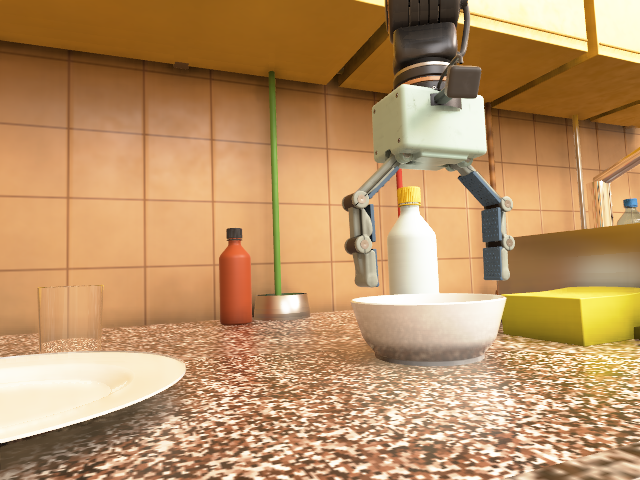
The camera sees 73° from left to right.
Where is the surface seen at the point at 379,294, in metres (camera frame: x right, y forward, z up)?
(0.139, 1.015, -0.128)

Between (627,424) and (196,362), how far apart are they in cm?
35.3

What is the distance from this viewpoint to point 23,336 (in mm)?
699

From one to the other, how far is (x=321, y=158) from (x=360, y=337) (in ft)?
1.752

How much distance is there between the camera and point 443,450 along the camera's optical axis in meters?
0.203

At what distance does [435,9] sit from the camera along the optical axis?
0.411m

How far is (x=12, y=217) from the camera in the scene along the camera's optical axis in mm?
759

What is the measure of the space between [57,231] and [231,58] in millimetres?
459

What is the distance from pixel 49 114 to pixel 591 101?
4.167ft

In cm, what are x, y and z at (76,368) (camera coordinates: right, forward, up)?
(-20.5, 36.5, -10.8)

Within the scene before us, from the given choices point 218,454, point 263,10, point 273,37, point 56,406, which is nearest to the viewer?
point 218,454

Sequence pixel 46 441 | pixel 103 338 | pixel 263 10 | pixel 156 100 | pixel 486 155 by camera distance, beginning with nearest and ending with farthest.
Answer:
pixel 46 441 < pixel 103 338 < pixel 263 10 < pixel 156 100 < pixel 486 155

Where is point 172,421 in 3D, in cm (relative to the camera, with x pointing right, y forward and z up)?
(-8.8, 25.8, -10.8)

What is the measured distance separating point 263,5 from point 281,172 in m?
0.346

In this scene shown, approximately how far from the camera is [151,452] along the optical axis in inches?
8.38

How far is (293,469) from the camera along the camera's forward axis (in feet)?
0.619

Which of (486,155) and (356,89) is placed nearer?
(356,89)

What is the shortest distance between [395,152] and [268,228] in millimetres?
560

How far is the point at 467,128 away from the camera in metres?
0.411

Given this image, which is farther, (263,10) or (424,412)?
(263,10)

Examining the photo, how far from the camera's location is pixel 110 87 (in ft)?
2.744

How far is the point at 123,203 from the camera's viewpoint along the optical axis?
0.827 metres

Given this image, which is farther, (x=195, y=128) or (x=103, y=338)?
(x=195, y=128)
